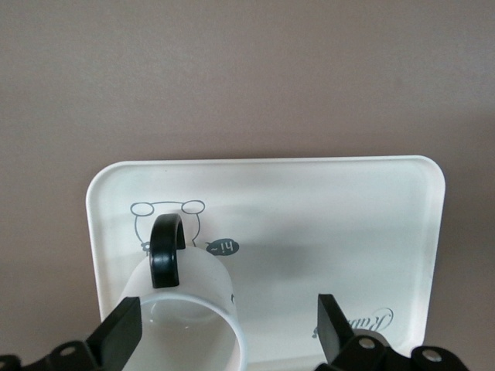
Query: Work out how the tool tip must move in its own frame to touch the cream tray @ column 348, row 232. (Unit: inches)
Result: right by 4.0 inches; up by 0.5 inches; forward by 4.5 inches
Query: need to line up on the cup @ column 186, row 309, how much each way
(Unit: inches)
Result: left by 1.8 inches; down by 2.1 inches
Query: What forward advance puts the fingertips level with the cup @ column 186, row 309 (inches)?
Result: 3.8 inches
